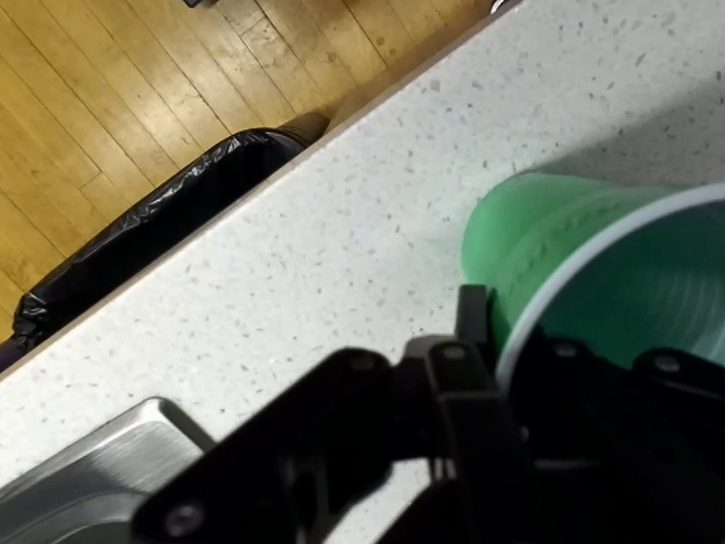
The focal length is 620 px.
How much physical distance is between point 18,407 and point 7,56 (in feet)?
3.395

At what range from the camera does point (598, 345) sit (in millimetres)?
219

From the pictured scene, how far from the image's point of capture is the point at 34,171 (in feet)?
3.821

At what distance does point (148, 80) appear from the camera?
108.7 cm

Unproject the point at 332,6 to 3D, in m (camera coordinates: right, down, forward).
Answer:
(-0.049, -0.441, 1.024)

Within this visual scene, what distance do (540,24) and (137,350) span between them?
0.667 ft

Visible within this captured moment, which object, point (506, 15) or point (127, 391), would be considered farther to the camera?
point (127, 391)

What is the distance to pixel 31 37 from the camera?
3.520ft

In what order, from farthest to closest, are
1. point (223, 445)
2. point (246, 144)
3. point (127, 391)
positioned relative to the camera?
point (246, 144) → point (127, 391) → point (223, 445)

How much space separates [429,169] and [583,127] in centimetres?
5.8

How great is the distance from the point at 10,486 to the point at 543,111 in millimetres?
287

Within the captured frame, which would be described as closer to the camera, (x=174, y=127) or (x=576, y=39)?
(x=576, y=39)

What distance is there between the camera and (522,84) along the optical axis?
0.221 meters

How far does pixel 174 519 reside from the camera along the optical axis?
8.7 centimetres

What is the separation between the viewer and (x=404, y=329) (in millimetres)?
258

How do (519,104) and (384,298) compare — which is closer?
(519,104)

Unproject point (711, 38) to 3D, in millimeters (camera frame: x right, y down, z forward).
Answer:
(122, -82, 214)

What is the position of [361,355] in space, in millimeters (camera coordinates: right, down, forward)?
(0, 17, 127)

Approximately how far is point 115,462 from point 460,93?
0.716ft

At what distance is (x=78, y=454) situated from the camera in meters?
0.281

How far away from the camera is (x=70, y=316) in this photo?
71.4 centimetres

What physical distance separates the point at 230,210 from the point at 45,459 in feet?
0.496

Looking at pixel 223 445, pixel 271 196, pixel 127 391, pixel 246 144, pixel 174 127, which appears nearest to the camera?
pixel 223 445
